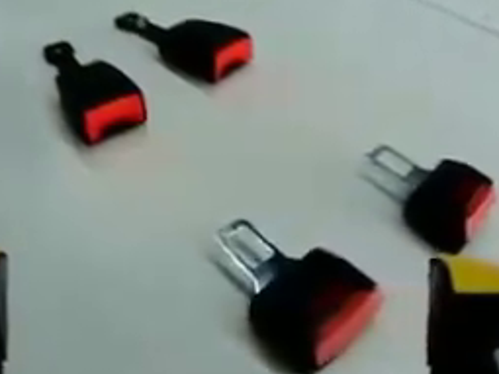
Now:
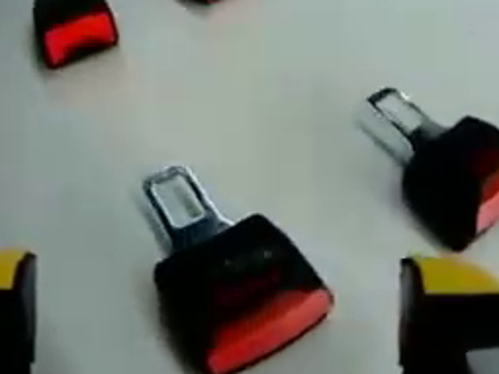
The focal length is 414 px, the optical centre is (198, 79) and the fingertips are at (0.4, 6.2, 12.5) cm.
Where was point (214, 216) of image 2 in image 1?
[280, 254]
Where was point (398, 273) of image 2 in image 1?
[426, 273]
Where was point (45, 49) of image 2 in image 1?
[82, 128]
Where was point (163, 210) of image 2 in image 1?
[235, 254]
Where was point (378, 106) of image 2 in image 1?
[376, 160]
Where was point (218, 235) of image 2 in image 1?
[294, 266]
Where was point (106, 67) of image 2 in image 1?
[139, 141]
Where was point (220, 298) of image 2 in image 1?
[312, 309]
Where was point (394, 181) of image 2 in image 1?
[396, 214]
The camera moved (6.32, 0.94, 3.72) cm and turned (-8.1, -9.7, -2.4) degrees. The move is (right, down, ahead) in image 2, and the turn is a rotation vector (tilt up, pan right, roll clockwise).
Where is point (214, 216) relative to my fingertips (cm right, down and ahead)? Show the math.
Same point in image 1: (280, 254)
Lens distortion: significant, but it mostly cancels in the depth
Without the rotation = (280, 254) rotated by (8.1, 9.7, 2.4) degrees = (344, 199)
Shift in x = 344 − 214 = 130 px
Pixels from centre = 344 − 198 = 146 px
Depth = (focal length × move right − pixels from centre × move ahead) / shift = (414 × 6.32 − 146 × 3.72) / 130 = (2616.48 − 543.12) / 130 = 2073.36 / 130 = 15.9 cm
Right of the camera ≈ 0.6 cm
Down from the camera ≈ 5.5 cm
From the fingertips = (right, down, depth) − fingertips = (0.6, 5.5, 15.9) − (0.4, 6.2, 12.5) = (0.2, -0.7, 3.4) cm
If I closed now, would that point be between the fingertips? no
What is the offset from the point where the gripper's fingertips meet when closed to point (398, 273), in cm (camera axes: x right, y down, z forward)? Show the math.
Same point in image 1: (426, 273)
Lens distortion: too large to triangulate
Depth by eye ≈ 14.1 cm
Right of the camera ≈ 8.1 cm
Down from the camera ≈ 7.9 cm
From the fingertips = (right, down, depth) − fingertips = (8.1, 7.9, 14.1) − (0.4, 6.2, 12.5) = (7.7, 1.7, 1.6) cm
If I closed now, would that point be between the fingertips? no
